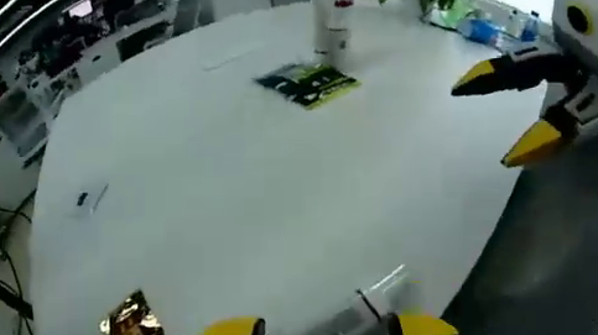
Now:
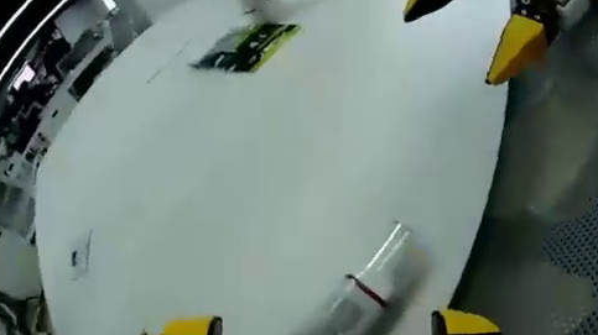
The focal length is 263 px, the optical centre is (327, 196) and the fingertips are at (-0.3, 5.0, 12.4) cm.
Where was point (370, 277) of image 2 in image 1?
[374, 295]
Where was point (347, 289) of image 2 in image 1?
[354, 300]
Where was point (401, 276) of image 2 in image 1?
[398, 301]
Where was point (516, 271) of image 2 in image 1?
out of view
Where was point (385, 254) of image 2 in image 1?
[390, 281]
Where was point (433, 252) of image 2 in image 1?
[423, 293]
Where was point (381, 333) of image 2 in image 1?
out of view
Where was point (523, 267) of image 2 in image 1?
out of view
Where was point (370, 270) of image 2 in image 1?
[376, 290]
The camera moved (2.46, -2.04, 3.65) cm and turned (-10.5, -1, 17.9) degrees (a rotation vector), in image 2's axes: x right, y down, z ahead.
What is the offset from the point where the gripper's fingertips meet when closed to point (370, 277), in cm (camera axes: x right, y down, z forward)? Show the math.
In image 1: (374, 295)
Lens distortion: small
With the camera's turn undone = (374, 295) rotated by (10.5, 1, -17.9) degrees = (396, 225)
Parallax in y = 225 - 277 = -52 px
Pixels from centre = 225 - 196 = 29 px
Depth = (focal length × move down - pixels from centre × move ahead) / parallax = (263 × (-2.04) - 29 × 3.65) / (-52) = (-536.52 - 105.85) / (-52) = -642.37 / (-52) = 12.4 cm
Right of the camera ≈ 2.1 cm
Down from the camera ≈ 4.0 cm
From the fingertips = (right, down, depth) - fingertips = (2.1, 4.0, 12.4) - (-0.3, 5.0, 12.4) = (2.4, -1.0, 0.0) cm
If I closed now, would that point be between the fingertips? maybe
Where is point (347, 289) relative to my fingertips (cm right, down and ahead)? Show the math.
In image 1: (354, 300)
Lens distortion: small
With the camera's turn undone = (354, 300) rotated by (10.5, 1, -17.9) degrees = (379, 235)
Parallax in y = 235 - 289 = -54 px
Pixels from centre = 235 - 196 = 39 px
Depth = (focal length × move down - pixels from centre × move ahead) / parallax = (263 × (-2.04) - 39 × 3.65) / (-54) = (-536.52 - 142.35) / (-54) = -678.87 / (-54) = 12.6 cm
Right of the camera ≈ 1.0 cm
Down from the camera ≈ 4.7 cm
From the fingertips = (right, down, depth) - fingertips = (1.0, 4.7, 12.6) - (-0.3, 5.0, 12.4) = (1.3, -0.3, 0.2) cm
If I closed now, would that point be between the fingertips? yes
